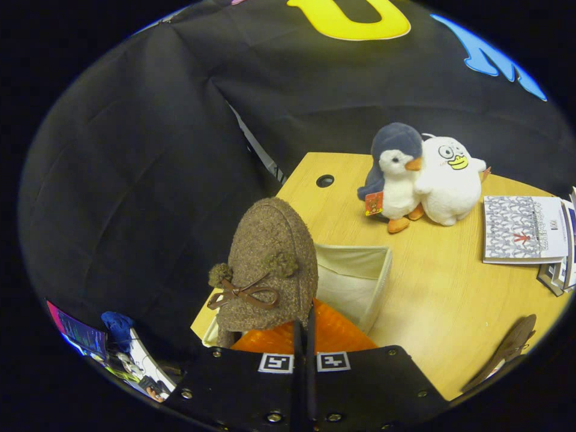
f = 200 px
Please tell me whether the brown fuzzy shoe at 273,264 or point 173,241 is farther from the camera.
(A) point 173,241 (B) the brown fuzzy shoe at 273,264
A
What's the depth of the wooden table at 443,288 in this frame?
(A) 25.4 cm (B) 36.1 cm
A
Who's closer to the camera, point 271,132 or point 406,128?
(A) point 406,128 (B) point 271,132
A
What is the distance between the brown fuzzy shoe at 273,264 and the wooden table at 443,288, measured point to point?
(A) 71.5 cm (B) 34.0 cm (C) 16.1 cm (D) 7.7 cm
B
